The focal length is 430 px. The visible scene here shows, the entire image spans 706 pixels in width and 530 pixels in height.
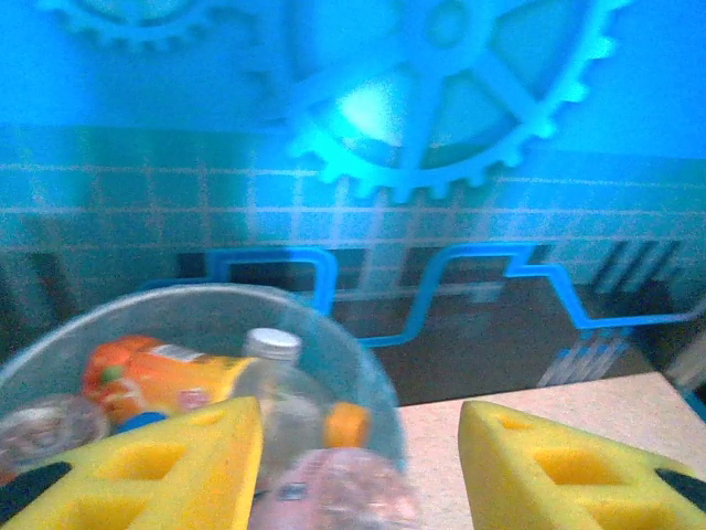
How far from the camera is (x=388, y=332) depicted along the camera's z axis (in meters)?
0.51

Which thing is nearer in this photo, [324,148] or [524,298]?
[324,148]

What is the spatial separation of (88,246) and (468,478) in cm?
35.2

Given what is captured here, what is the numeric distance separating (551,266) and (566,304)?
89 millimetres

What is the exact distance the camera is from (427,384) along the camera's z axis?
60.2 cm

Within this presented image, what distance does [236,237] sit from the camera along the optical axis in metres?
0.37

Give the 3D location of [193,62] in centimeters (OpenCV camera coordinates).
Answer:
(-10.3, -13.1, 27.6)

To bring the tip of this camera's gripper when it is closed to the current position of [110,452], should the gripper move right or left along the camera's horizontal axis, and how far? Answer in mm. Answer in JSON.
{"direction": "left", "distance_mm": 39}

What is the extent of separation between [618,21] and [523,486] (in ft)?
1.26

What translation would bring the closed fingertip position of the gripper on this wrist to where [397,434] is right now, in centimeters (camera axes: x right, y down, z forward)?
(2.7, 7.4, 17.9)

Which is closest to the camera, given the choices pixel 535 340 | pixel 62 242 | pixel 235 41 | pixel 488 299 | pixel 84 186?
pixel 235 41

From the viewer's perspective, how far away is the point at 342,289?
1.450ft

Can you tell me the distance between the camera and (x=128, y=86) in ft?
0.90

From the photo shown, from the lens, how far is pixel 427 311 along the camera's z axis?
499 millimetres

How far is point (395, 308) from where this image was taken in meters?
0.48

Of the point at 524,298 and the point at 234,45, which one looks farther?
the point at 524,298

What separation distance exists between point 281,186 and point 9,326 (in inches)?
10.72

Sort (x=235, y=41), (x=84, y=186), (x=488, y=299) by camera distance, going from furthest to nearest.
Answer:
(x=488, y=299), (x=84, y=186), (x=235, y=41)

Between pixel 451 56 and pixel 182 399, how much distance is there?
0.30m

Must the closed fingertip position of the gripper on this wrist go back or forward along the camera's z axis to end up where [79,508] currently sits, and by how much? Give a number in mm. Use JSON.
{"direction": "back", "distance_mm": 36}

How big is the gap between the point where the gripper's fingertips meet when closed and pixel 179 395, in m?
0.23

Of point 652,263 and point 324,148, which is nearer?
point 324,148

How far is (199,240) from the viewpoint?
14.29 inches

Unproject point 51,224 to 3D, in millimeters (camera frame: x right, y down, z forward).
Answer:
(-229, -30, 322)

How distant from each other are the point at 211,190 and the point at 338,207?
0.348 ft

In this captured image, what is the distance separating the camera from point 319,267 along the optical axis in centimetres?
41.6

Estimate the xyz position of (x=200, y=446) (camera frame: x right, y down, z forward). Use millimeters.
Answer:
(-25, 29, 69)
